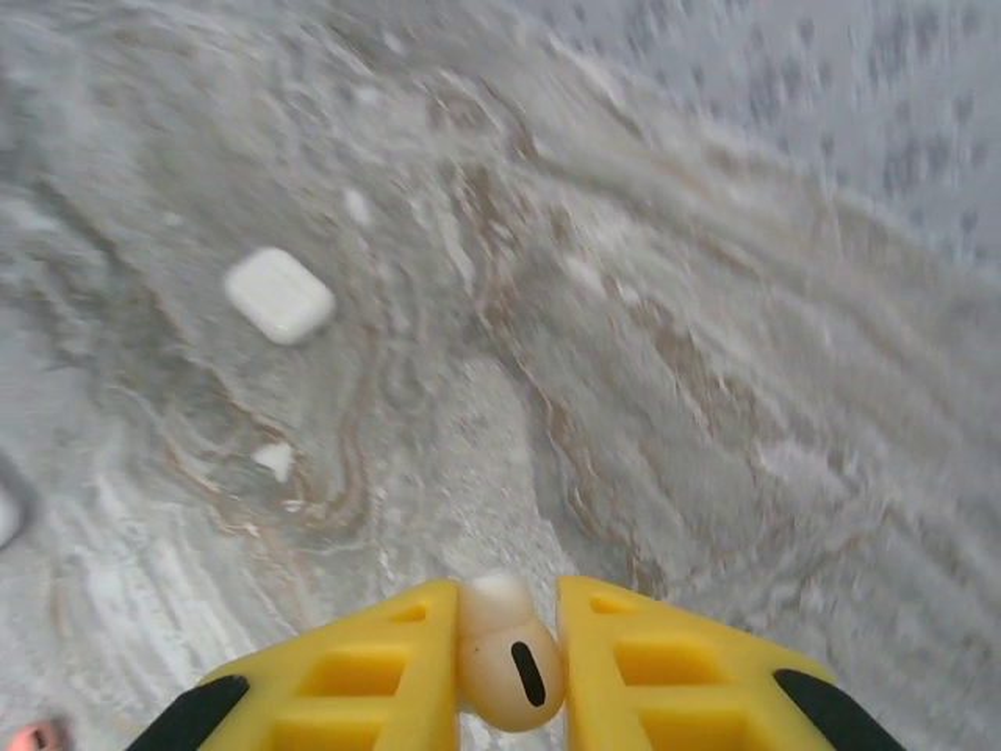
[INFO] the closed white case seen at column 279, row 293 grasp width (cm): 6.0
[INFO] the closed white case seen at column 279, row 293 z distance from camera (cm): 34.1
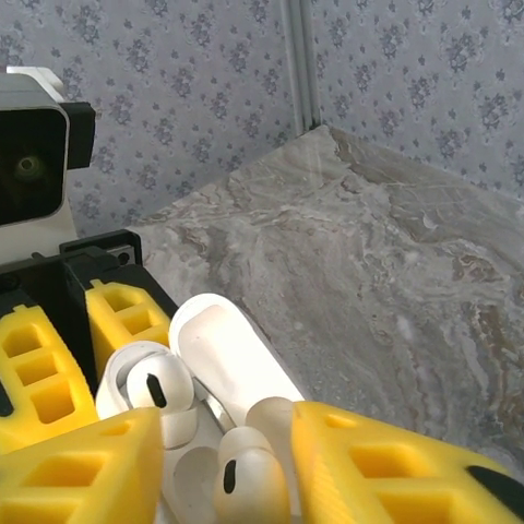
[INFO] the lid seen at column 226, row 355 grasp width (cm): 1.8
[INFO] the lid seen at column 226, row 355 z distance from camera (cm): 10.6
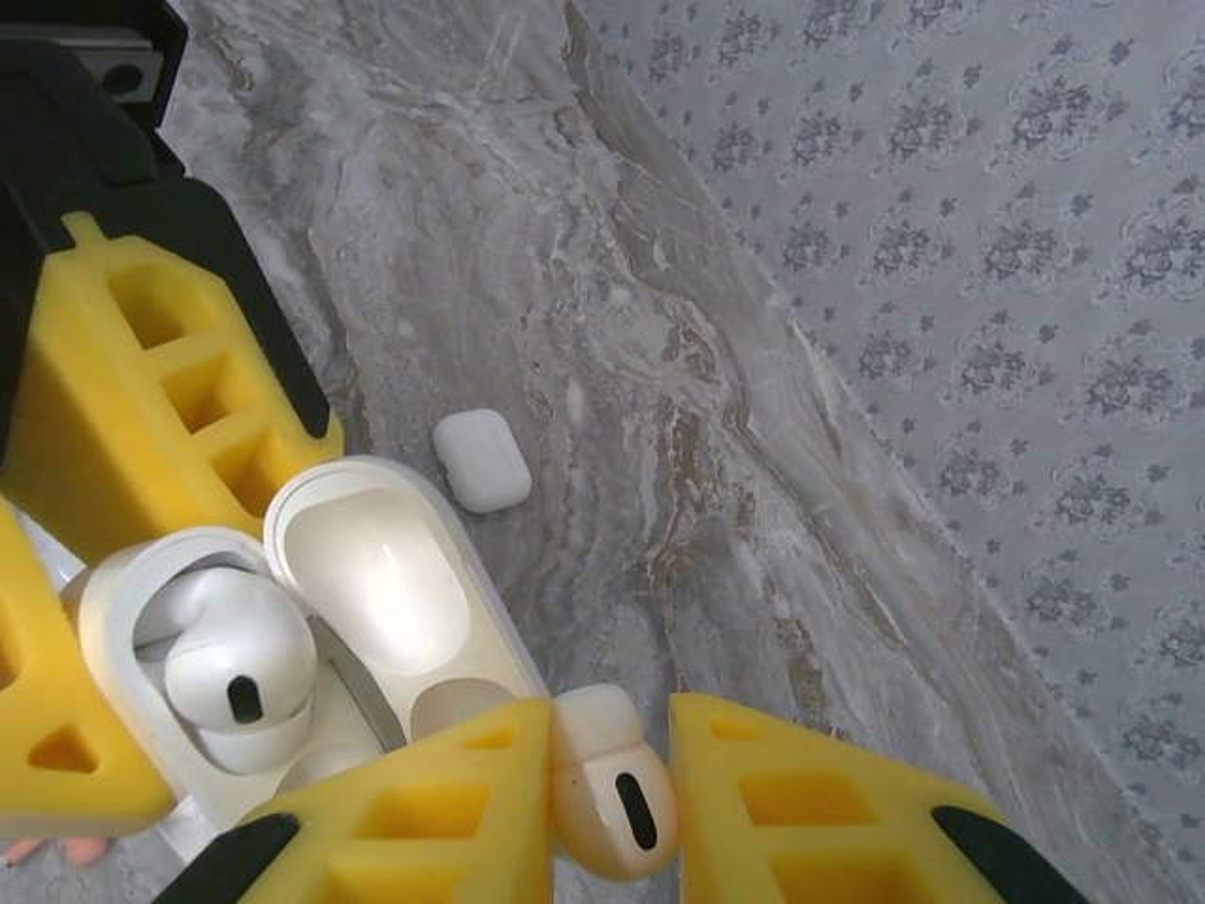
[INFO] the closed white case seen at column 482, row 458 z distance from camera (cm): 40.2
